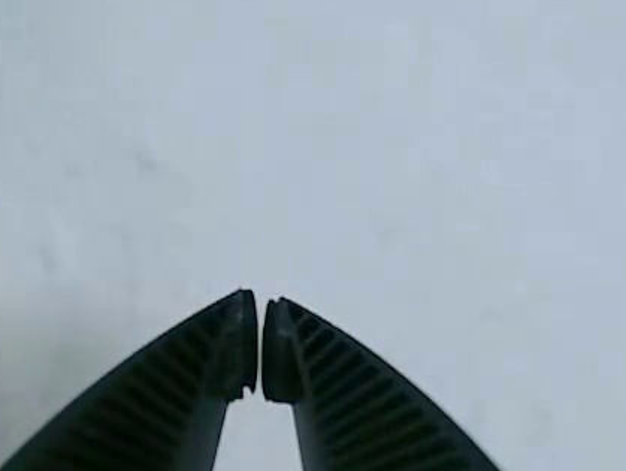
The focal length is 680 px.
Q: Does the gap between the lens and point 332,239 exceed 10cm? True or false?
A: true
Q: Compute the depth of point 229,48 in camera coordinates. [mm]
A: About 233mm from the camera.
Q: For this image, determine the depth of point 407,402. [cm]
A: I'd estimate 10.3cm.
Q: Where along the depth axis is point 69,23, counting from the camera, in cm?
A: Depth: 23.6cm.
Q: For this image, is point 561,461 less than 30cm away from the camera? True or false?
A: true
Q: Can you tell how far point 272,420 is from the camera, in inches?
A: I'd say 8.3in.
